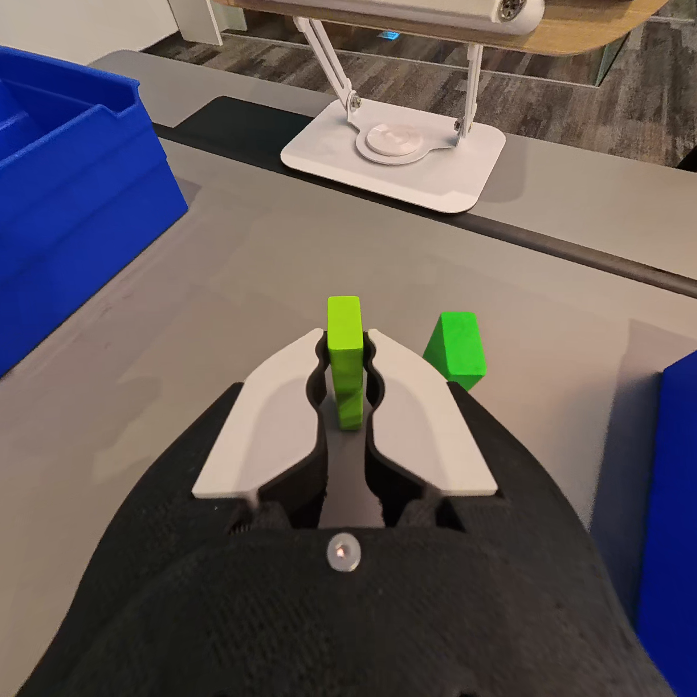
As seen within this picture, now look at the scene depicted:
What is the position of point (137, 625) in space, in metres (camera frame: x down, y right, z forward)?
(0.040, -0.031, 0.042)

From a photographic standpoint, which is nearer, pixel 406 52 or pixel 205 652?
pixel 205 652

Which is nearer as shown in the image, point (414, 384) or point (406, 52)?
point (414, 384)

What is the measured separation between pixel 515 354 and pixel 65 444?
31.8cm

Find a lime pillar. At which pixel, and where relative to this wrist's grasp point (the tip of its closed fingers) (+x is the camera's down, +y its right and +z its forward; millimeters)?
(344,362), offset (13, 0, -21)

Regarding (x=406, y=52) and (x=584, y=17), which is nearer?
(x=584, y=17)

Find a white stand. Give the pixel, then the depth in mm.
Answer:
[395, 165], 318 mm

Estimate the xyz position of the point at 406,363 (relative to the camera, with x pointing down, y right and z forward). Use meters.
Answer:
(0.005, 0.020, 0.104)

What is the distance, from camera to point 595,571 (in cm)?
5.1

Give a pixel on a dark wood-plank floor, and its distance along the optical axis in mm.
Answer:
(566, 97), 1766 mm

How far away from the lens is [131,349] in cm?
22.8

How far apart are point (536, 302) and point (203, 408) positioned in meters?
0.265

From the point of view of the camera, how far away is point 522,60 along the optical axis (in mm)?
2035

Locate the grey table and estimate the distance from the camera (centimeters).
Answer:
(188, 301), 24.8 centimeters

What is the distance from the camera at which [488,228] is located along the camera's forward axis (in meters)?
0.275

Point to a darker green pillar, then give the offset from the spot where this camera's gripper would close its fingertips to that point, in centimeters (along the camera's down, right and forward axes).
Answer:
(458, 349), offset (0.7, 4.5, -2.8)

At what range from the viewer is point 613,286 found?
238 mm

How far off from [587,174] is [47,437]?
52.5cm

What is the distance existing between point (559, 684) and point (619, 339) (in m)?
0.254

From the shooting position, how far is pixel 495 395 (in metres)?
0.201

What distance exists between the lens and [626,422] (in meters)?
0.189

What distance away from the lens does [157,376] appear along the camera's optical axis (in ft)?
0.710
